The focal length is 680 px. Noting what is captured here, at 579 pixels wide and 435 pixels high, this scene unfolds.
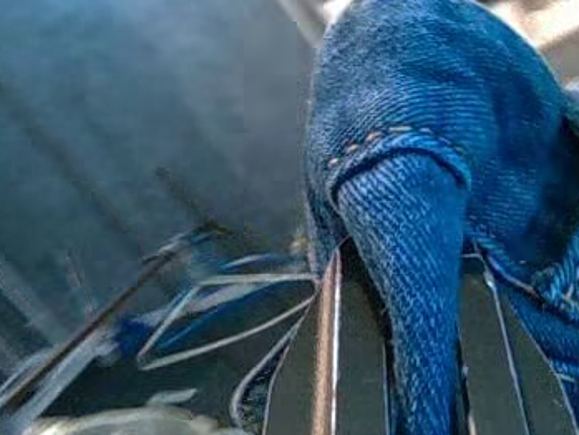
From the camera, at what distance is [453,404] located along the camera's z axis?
72mm

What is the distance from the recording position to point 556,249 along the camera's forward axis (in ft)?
0.38

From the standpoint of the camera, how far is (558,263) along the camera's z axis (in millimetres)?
113

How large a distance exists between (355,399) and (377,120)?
39mm

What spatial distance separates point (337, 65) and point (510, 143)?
0.03 meters

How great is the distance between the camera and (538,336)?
0.11m

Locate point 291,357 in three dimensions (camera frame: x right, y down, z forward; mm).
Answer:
(0, 16, 78)

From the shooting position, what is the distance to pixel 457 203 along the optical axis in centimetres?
8.6

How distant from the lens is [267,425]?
0.237 ft

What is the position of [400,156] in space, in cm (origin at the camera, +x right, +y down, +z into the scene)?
(1.4, -0.8, 8.6)

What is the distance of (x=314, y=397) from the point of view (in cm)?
7.3

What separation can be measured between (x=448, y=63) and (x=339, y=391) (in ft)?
0.18

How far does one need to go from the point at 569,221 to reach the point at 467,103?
0.116 ft

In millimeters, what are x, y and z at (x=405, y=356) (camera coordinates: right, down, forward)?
(13, 15, 74)

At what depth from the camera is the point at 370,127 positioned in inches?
3.64

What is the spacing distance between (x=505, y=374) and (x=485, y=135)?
1.64 inches

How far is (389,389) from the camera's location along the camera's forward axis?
7.3 cm

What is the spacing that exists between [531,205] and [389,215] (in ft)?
0.15
